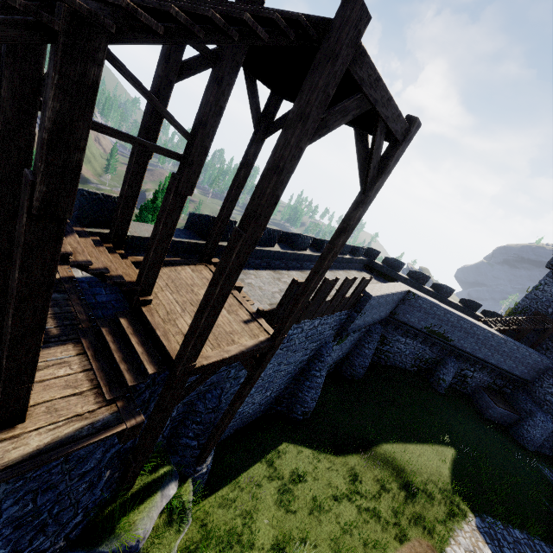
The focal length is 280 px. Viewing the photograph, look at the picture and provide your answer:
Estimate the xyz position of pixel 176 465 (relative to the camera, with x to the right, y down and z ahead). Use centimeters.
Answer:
(-349, 659, 966)

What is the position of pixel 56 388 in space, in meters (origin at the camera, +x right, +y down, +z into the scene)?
(-3.70, 1.88, 4.65)

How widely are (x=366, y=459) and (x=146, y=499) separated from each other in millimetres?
13317

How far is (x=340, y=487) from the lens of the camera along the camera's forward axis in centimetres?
1377

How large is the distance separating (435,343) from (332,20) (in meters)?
25.8

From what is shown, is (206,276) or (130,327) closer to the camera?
(130,327)

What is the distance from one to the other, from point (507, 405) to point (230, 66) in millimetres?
34043

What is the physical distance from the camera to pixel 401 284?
2136 cm

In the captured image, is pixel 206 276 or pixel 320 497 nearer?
pixel 206 276

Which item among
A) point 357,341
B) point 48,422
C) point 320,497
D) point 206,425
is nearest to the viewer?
point 48,422

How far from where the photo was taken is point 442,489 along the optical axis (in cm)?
1506

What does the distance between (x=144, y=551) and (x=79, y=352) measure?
246 inches

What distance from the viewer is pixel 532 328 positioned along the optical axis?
26.1 meters

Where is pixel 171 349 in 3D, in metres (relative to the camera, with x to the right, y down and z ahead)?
(-2.13, 1.48, 5.60)

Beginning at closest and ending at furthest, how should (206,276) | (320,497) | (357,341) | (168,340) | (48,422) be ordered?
(48,422), (168,340), (206,276), (320,497), (357,341)

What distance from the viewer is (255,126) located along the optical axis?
304 inches

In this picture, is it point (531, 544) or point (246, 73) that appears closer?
point (246, 73)

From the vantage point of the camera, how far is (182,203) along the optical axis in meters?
5.46

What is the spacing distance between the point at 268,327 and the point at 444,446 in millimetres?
18401

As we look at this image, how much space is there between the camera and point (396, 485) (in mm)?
14758

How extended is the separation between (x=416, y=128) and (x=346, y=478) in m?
16.3

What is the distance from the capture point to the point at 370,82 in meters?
3.94

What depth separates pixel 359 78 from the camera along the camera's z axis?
3.76 metres
